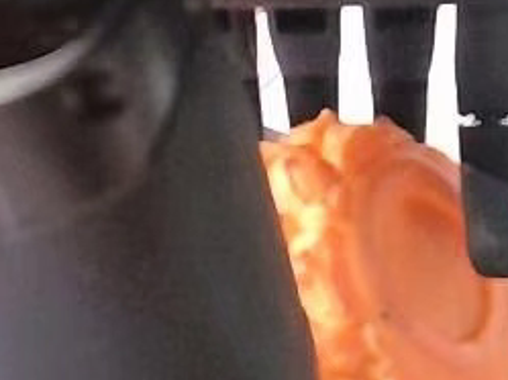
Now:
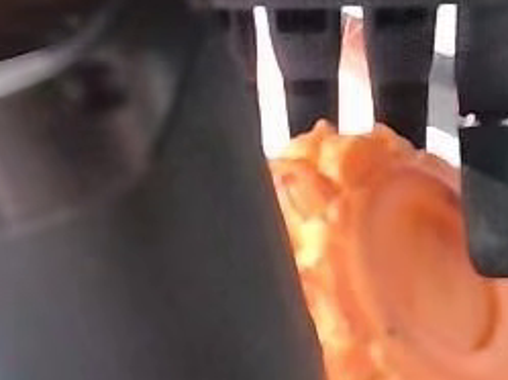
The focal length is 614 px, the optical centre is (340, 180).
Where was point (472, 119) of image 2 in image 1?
on the gripper
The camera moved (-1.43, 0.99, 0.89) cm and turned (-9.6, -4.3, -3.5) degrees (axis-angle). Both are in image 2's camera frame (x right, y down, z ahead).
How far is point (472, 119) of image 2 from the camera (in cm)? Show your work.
Same point in image 1: it moves with the camera, so can't triangulate
Estimated depth ≈ 13.4 cm
